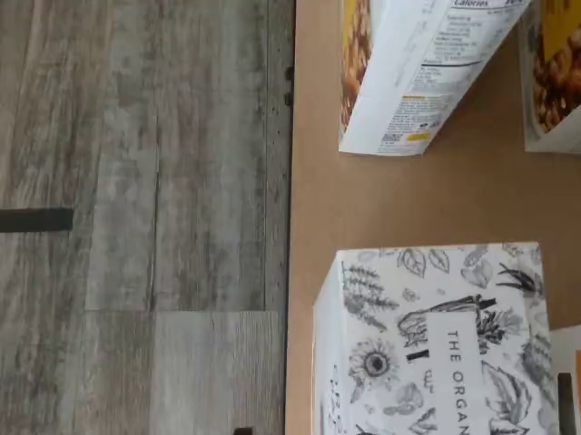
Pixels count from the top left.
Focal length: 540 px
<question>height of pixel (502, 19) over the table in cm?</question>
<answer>Approx. 15.5cm</answer>
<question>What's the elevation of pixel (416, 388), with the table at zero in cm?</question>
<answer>Approx. 18.6cm</answer>
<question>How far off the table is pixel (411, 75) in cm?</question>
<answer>Approx. 11.0cm</answer>
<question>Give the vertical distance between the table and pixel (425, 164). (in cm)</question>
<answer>Approx. 0.0cm</answer>
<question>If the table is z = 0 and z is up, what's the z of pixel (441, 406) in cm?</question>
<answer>Approx. 18.7cm</answer>
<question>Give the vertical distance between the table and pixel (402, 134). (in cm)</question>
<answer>Approx. 4.0cm</answer>
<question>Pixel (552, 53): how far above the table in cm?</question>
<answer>Approx. 5.7cm</answer>
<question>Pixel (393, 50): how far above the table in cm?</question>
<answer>Approx. 13.0cm</answer>
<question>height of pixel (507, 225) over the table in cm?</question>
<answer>Approx. 0.0cm</answer>
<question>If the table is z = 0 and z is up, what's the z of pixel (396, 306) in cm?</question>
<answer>Approx. 18.4cm</answer>
